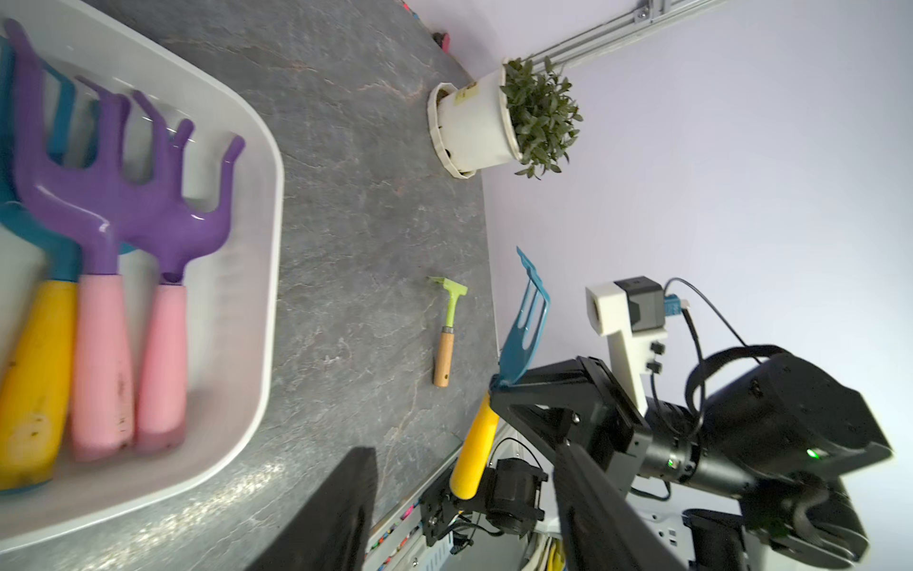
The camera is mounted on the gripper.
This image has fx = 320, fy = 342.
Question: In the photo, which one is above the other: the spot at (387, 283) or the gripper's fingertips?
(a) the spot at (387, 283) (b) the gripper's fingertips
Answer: (a) the spot at (387, 283)

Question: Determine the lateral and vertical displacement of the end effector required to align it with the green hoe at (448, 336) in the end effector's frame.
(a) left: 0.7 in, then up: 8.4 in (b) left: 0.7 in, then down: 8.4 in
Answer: (b) left: 0.7 in, then down: 8.4 in

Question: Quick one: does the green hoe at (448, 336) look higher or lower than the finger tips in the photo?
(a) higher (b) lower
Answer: (a) higher

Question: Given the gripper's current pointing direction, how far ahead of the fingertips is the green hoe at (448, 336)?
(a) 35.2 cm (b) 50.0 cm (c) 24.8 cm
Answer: (a) 35.2 cm

